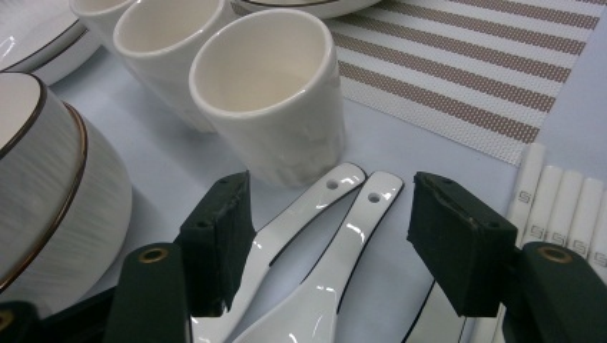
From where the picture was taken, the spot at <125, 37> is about 16.3 centimeters away.
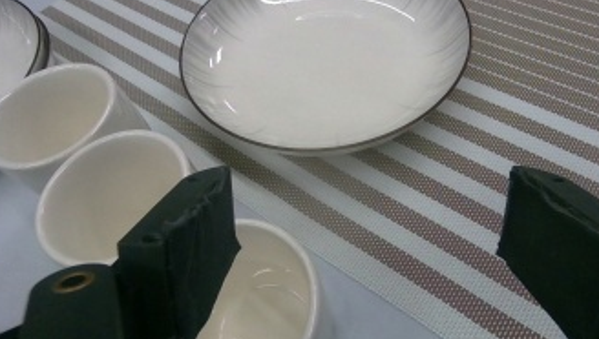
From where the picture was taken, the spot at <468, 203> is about 20.8 centimeters away.
